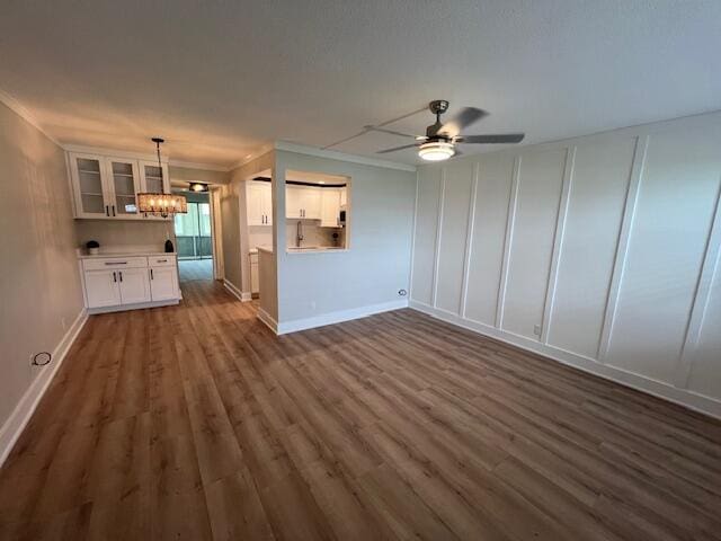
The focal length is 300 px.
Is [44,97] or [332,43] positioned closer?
[332,43]

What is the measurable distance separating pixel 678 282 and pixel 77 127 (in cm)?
623

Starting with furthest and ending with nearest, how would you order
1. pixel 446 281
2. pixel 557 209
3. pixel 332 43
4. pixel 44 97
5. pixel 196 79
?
pixel 446 281 → pixel 557 209 → pixel 44 97 → pixel 196 79 → pixel 332 43

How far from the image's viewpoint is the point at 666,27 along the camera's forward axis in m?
1.38

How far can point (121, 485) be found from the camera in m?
1.75

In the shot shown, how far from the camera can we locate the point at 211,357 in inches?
132

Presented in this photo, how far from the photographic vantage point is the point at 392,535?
1.53 m

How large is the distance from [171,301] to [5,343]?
3.21 metres

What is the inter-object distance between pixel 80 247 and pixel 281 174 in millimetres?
3515

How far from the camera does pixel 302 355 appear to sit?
346cm

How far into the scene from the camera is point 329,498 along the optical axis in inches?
67.9

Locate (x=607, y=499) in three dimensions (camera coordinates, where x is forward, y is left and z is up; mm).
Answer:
(1766, -1457, -1350)

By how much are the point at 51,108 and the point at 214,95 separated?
170 cm

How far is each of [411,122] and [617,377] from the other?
10.8 feet

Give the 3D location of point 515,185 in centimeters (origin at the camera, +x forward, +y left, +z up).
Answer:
(375, -194, 106)

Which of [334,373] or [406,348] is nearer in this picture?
[334,373]

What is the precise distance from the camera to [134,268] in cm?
472

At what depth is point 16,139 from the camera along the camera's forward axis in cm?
258

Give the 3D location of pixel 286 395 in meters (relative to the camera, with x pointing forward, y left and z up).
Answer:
(2.70, 0.66, -1.12)

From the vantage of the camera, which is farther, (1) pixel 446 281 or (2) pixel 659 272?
(1) pixel 446 281

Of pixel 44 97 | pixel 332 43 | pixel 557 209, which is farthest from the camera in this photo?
pixel 557 209

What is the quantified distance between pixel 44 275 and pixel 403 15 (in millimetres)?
3867

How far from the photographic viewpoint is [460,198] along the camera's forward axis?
440 cm
